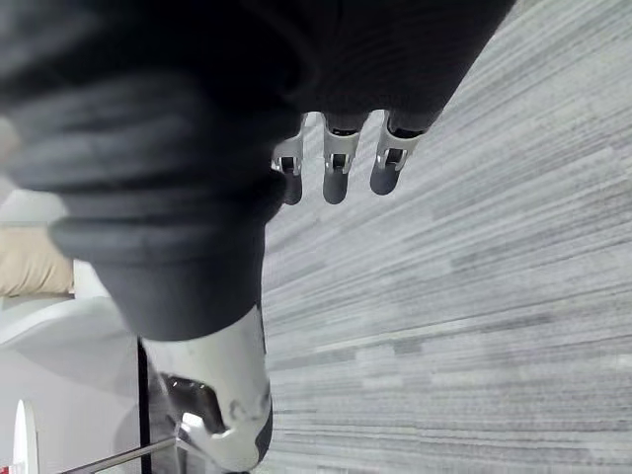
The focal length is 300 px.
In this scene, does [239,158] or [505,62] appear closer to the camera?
[239,158]

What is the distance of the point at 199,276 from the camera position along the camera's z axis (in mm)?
52

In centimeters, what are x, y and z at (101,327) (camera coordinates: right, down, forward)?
(-79.9, 31.2, 115.7)

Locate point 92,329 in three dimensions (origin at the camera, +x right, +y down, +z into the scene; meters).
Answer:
(-0.819, 0.314, 1.137)

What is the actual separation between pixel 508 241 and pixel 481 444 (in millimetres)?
359

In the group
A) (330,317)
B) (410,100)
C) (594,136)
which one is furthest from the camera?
(330,317)

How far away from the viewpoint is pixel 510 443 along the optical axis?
48.6 cm

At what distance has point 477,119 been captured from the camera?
564mm

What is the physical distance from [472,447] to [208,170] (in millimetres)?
680

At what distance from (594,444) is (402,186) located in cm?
53.3

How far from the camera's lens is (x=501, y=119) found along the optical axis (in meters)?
0.535

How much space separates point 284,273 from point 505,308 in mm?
580

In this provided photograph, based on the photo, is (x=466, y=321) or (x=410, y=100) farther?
(x=466, y=321)

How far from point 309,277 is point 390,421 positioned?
15.53 inches

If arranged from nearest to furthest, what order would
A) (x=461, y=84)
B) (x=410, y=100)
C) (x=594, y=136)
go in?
(x=410, y=100), (x=594, y=136), (x=461, y=84)

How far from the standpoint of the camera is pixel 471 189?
0.562 m

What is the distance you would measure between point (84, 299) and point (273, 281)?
67.3cm

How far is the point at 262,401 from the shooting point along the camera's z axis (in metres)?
0.073

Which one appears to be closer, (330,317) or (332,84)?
(332,84)

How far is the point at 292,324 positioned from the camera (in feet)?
2.877

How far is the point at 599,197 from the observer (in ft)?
1.422

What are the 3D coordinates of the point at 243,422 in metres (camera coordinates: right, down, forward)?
(-0.015, 0.042, 0.071)

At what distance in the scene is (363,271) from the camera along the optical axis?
2.369ft
